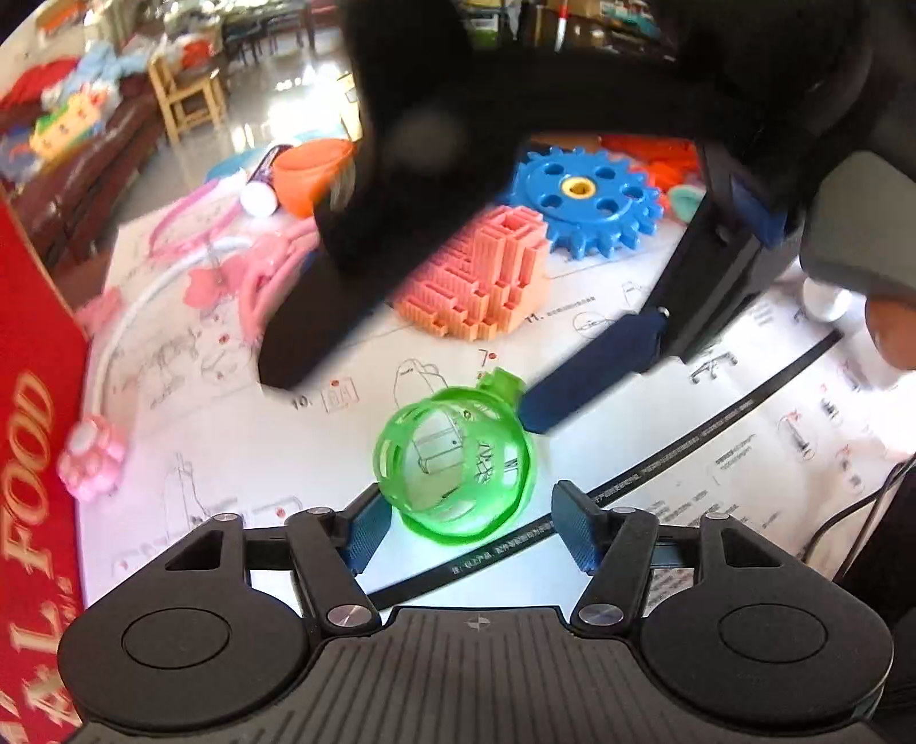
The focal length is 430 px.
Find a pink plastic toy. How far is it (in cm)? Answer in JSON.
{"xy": [485, 283], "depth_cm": 20.6}
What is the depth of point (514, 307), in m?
0.211
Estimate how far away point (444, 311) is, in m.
0.215
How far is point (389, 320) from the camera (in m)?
0.234
